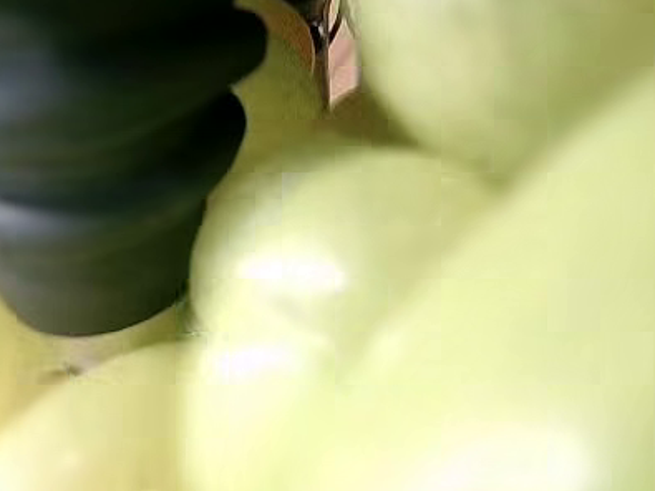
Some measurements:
Work out how far the point at <247, 400> is from the camera's viewpoint.
=> Approx. 7.0 cm.
Report the depth value at the point at <581, 165>.
=> Approx. 6.9 cm.
what depth is the point at <276, 113> at
=> Approx. 8.4 cm.
